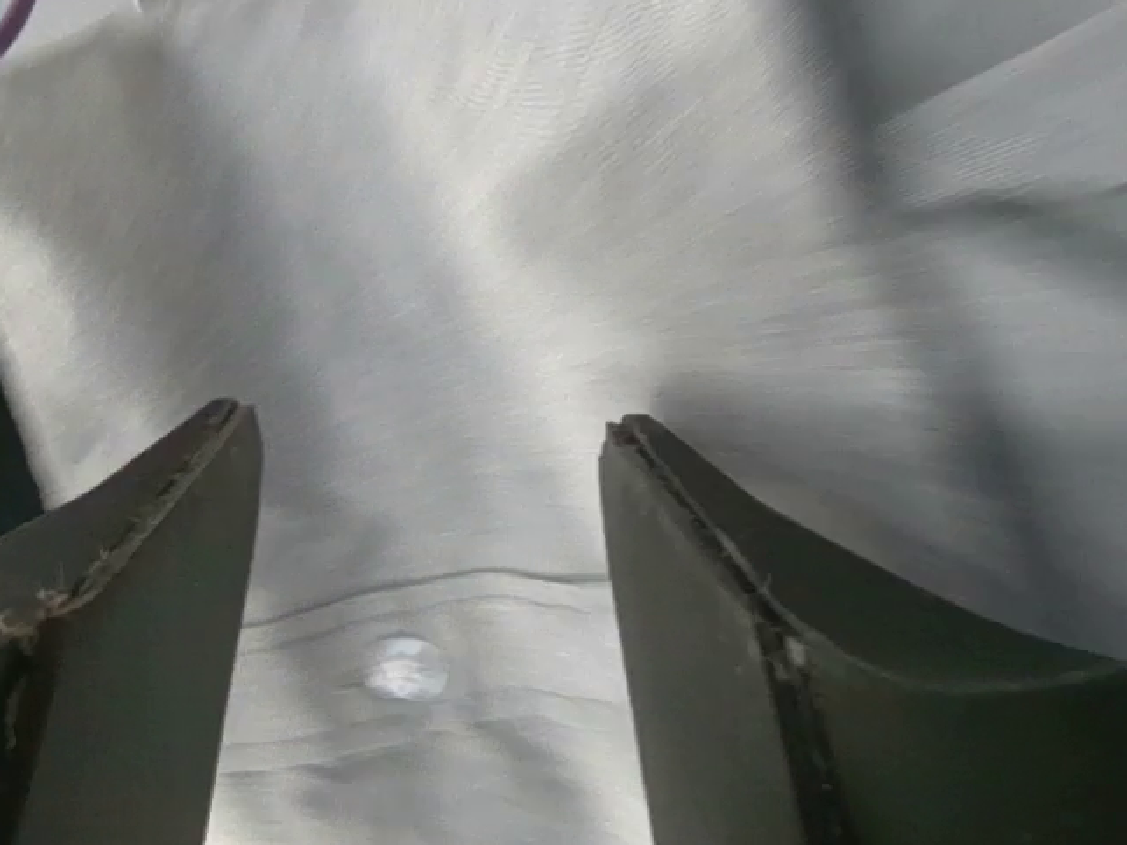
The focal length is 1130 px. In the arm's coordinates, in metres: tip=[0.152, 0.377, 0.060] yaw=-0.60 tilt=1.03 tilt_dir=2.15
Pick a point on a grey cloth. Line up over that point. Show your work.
Grey cloth: at (875, 76)
Where the gripper would land: (706, 319)
Gap right in the image ≈ 0.020 m
Gap up in the image ≈ 0.044 m
Image right, in the arm's axes = (cos(yaw), sin(yaw)) = (cos(-0.60), sin(-0.60)) = (0.825, -0.565)
Image up, in the arm's axes = (-sin(yaw), cos(yaw)) = (0.565, 0.825)
Move = gap right × image right + gap up × image up = 0.020 × (0.825, -0.565) + 0.044 × (0.565, 0.825) = (0.041, 0.025) m
New position = tip + move = (0.152, 0.377) + (0.041, 0.025) = (0.193, 0.402) m
Length of the move = √(0.041² + 0.025²) = 0.048 m
Already lined up (within 0.02 m)? 0.048 ≥ 0.02, so no
